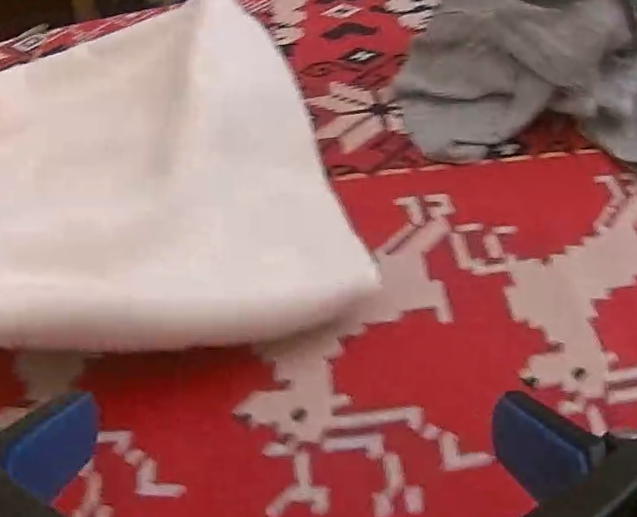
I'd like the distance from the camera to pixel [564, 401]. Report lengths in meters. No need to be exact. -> 0.23 meters.
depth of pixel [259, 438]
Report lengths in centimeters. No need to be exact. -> 23 centimeters.
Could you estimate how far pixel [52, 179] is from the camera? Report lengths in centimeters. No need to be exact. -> 33 centimeters.
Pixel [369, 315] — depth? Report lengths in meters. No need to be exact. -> 0.27 meters.
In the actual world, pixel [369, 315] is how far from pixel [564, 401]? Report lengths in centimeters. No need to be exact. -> 9 centimeters.
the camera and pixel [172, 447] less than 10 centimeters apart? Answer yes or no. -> No.
